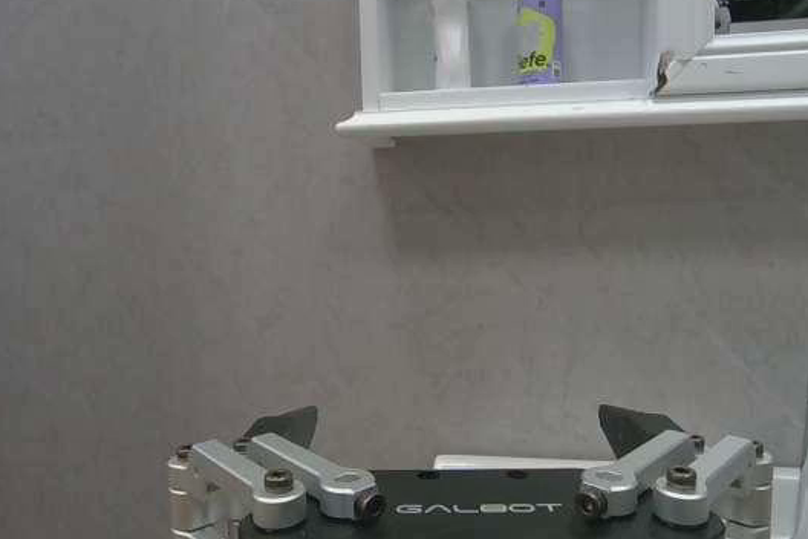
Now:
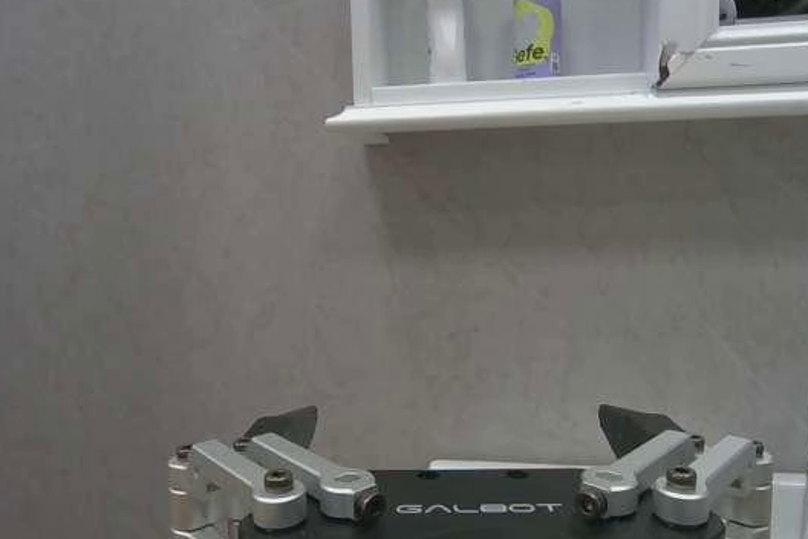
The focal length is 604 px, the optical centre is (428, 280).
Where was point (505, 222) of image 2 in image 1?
[509, 224]
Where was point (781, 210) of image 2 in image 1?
[776, 212]
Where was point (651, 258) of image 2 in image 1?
[650, 258]
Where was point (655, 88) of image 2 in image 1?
[654, 94]
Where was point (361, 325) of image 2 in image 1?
[368, 324]
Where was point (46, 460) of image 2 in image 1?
[59, 455]
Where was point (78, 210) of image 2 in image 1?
[92, 211]
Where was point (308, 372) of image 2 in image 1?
[316, 370]
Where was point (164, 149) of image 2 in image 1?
[176, 152]
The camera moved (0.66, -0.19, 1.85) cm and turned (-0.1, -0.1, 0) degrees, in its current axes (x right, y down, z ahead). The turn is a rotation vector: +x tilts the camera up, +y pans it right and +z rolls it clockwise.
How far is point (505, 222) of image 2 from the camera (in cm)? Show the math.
In image 1: (509, 224)
Lens distortion: small
Without the rotation = (509, 224) rotated by (0.1, 0.1, 0) degrees = (510, 223)
Shift in x = 510 - 505 = 5 px, too small to triangulate
Depth ≈ 63.8 cm
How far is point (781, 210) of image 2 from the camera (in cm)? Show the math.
In image 1: (776, 212)
Lens distortion: small
Without the rotation = (776, 212) rotated by (0.1, 0.1, 0) degrees = (777, 211)
Shift in x = 777 - 781 = -4 px, too small to triangulate
Depth ≈ 60.0 cm
